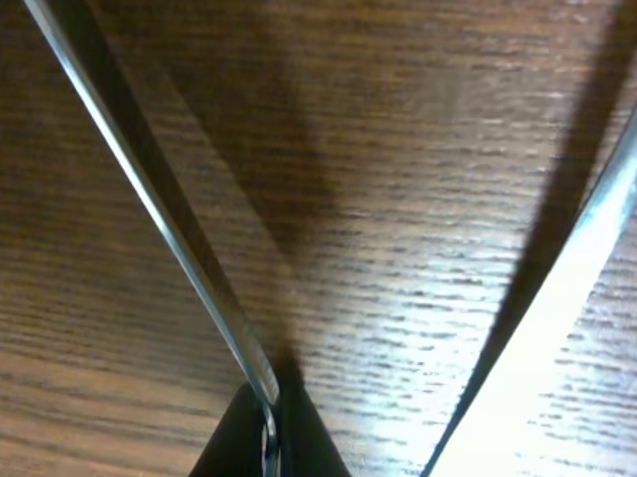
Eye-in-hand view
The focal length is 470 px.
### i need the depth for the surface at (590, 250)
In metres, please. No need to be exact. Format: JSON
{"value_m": 0.08}

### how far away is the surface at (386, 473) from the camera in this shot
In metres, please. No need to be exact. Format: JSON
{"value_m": 0.10}

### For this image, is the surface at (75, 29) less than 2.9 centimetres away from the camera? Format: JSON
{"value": false}

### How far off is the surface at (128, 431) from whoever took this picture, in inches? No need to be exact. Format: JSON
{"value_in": 4}

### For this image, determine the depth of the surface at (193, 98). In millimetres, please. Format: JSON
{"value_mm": 72}

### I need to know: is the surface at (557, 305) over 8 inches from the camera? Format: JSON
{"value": false}

